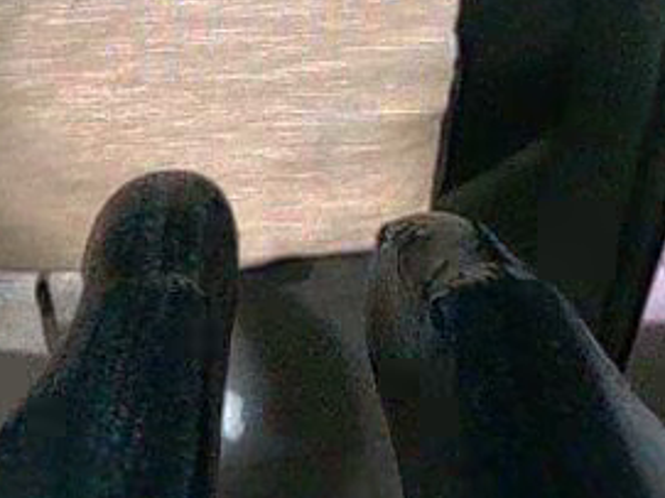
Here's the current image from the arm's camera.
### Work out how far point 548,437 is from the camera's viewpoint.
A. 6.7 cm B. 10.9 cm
A.

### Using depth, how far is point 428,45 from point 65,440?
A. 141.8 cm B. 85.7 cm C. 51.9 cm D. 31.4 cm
D.

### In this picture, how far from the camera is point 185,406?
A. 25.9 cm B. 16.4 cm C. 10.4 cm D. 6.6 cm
D.

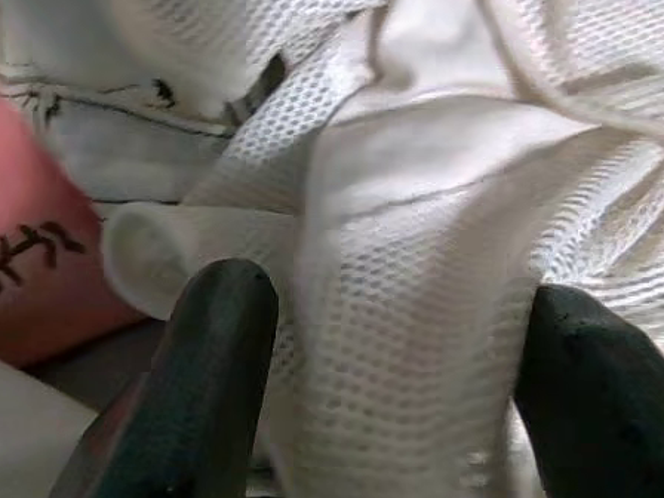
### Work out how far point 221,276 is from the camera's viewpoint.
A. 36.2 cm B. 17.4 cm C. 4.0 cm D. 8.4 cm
D.

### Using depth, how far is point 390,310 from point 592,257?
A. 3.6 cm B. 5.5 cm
A.

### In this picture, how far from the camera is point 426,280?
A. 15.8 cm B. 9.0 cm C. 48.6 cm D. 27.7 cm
B.

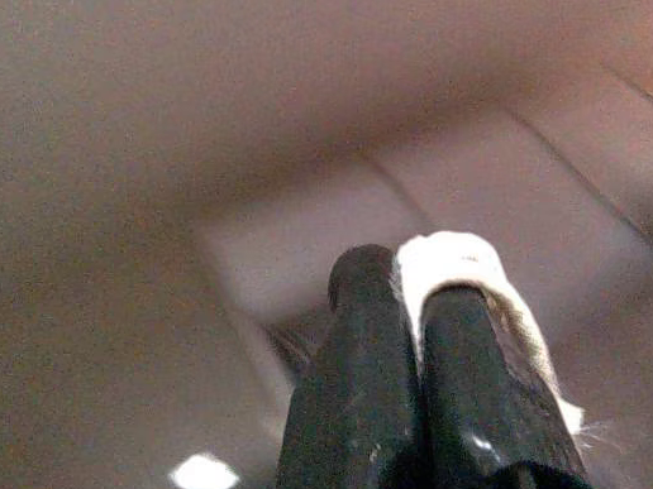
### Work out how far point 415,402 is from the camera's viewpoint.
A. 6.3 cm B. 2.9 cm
A.

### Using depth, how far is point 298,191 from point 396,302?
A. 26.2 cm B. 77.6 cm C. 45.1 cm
B.

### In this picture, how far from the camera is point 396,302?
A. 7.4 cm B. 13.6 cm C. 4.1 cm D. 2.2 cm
A.

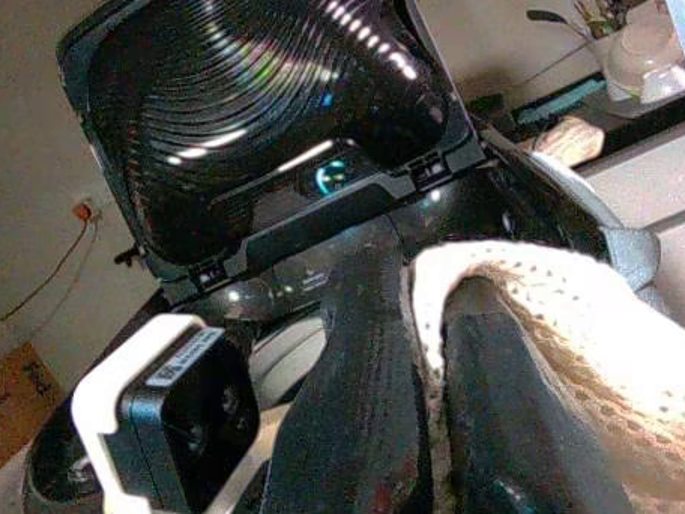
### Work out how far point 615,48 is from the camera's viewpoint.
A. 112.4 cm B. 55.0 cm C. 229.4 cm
A.

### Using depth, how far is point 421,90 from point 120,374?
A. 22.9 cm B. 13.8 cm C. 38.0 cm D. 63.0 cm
D.

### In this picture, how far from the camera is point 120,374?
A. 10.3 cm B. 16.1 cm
B.

